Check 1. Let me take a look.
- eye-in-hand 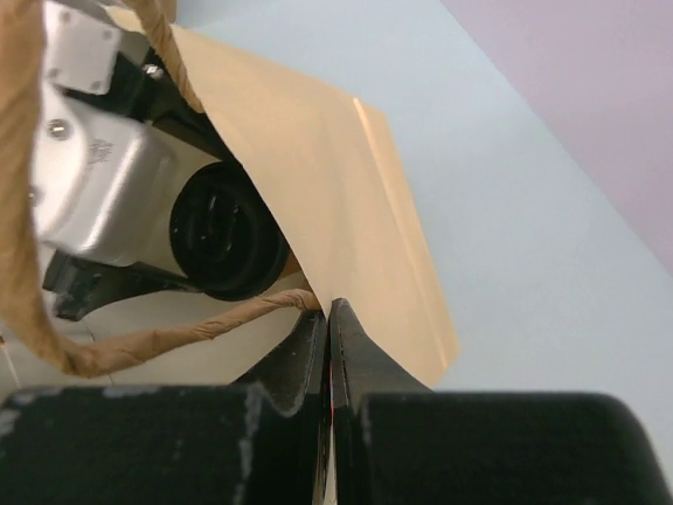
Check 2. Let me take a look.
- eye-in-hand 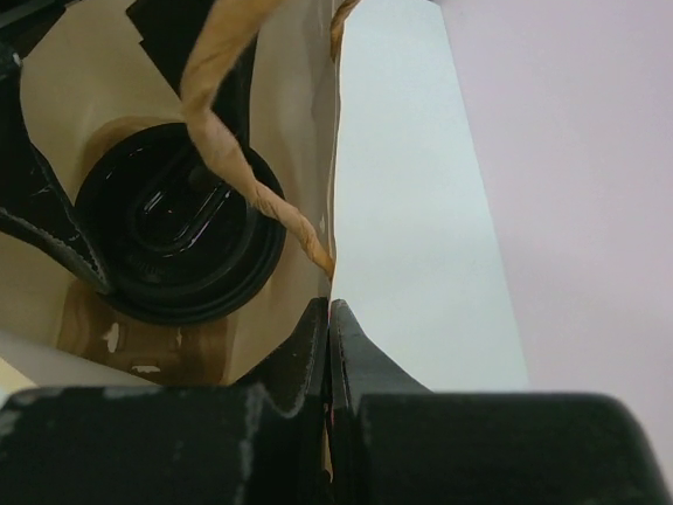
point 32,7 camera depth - 12.7 centimetres
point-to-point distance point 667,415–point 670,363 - 5.9 centimetres
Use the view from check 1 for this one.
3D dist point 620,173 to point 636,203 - 4.1 centimetres
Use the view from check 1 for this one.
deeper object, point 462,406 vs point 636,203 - point 636,203
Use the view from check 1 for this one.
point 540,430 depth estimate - 3.3 centimetres
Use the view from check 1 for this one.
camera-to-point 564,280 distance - 53.2 centimetres
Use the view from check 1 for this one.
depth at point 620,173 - 55.5 centimetres
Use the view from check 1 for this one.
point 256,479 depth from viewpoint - 3.7 centimetres
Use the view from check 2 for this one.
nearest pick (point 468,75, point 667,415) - point 667,415
